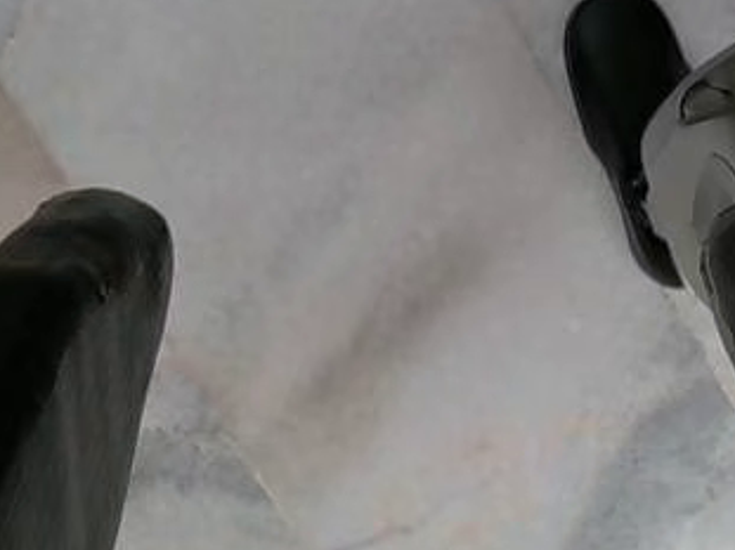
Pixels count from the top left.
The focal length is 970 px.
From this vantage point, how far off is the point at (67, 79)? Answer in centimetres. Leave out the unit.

62.3

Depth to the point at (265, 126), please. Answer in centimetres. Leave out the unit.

62.3

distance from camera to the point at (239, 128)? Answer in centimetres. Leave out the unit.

62.4

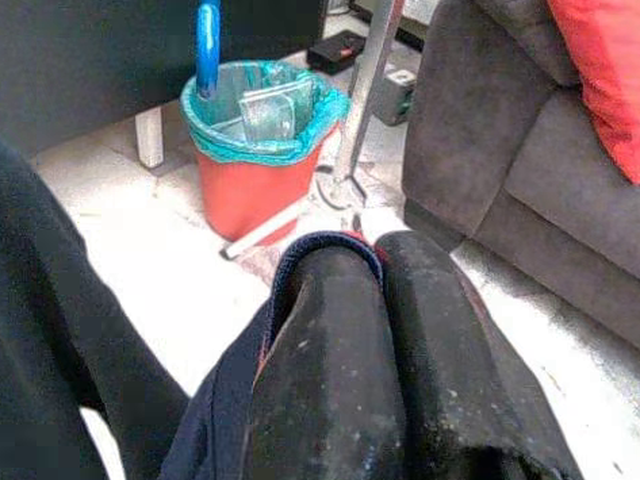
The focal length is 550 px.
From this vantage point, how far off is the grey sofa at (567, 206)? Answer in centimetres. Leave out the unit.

81.1

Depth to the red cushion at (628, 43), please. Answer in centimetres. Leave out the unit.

64.7

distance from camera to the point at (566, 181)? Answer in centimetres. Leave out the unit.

79.6

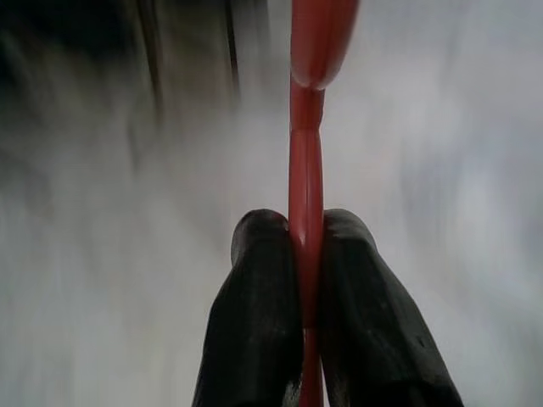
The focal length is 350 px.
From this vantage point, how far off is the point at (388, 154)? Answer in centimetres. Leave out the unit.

75.2

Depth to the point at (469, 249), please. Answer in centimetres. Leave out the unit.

71.8

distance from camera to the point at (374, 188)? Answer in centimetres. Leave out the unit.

74.0

